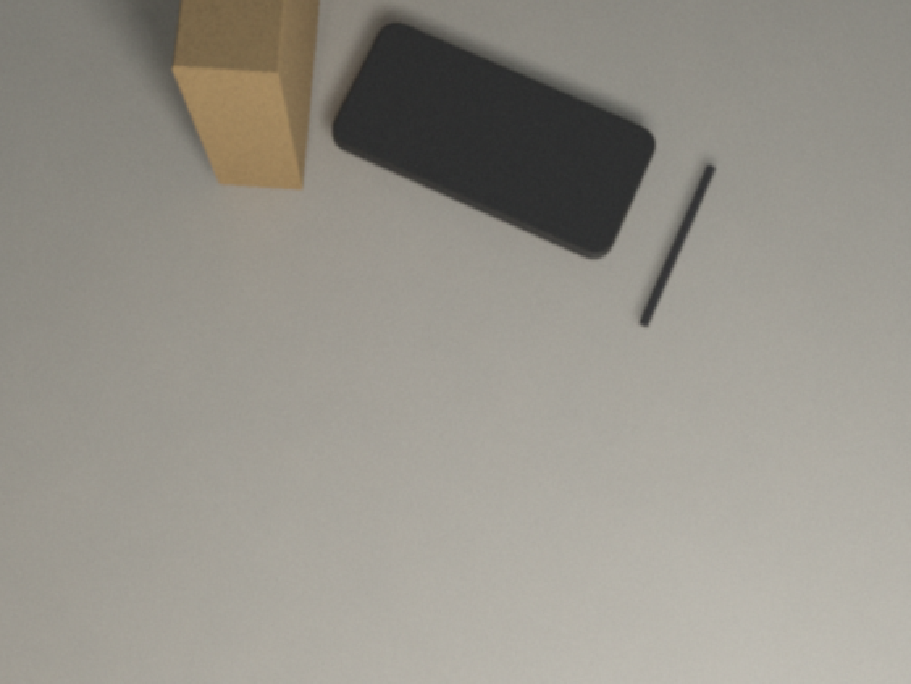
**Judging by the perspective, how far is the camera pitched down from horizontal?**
Approx. 78 degrees

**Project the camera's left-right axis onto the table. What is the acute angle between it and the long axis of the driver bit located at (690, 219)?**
Approx. 66 degrees

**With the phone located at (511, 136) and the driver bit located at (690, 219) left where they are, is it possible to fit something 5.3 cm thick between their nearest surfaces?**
No

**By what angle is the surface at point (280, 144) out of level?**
Approx. 90 degrees

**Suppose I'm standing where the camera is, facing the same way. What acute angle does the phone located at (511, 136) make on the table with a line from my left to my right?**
Approx. 24 degrees

